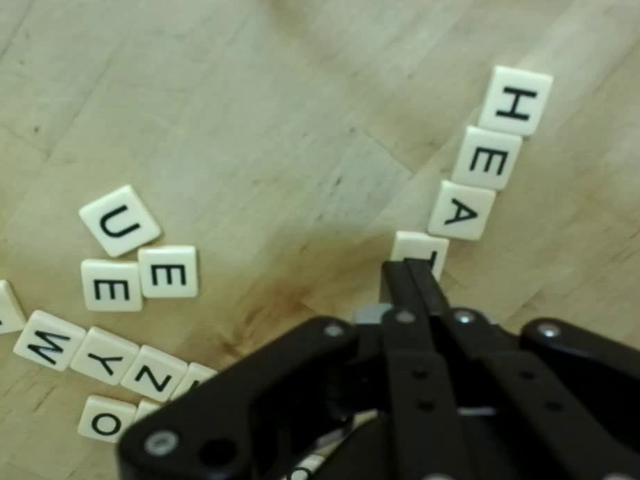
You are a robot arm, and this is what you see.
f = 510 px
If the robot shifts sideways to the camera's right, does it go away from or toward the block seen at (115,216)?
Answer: Away from.
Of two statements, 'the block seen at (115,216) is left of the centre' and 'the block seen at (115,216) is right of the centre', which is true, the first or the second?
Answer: The first.
